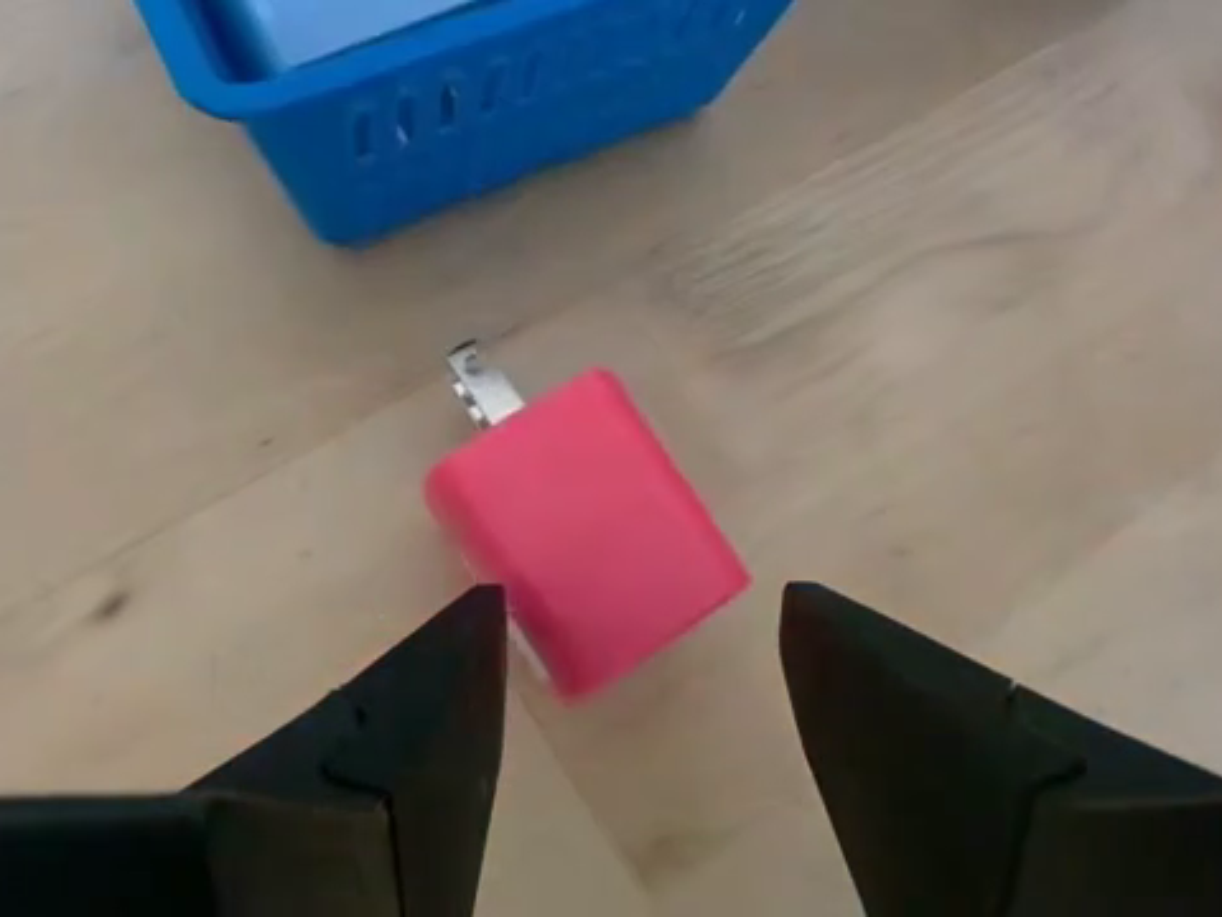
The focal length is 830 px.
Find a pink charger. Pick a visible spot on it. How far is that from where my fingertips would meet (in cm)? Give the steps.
Where the fingertips would meet: at (641, 611), depth ≈ 11.0 cm
Pink charger: at (566, 505), depth ≈ 11.1 cm
Forward = object depth - fingertip depth = 11.1 - 11.0 = 0.1 cm
Right of the fingertips ≈ -1.0 cm
Down from the fingertips ≈ -1.4 cm
Distance = √(forward² + right² + down²) = √(0.1² + (-1.0)² + (-1.4)²) = 1.7 cm
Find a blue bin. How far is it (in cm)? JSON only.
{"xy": [400, 126], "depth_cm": 12.7}
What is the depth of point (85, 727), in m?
0.12
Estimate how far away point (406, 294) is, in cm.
15.4
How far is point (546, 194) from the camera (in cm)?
16.4
